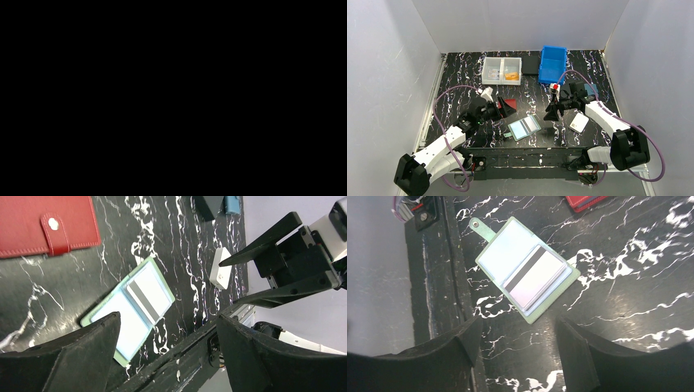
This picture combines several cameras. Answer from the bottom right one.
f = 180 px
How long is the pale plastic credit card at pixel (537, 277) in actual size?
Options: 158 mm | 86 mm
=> 86 mm
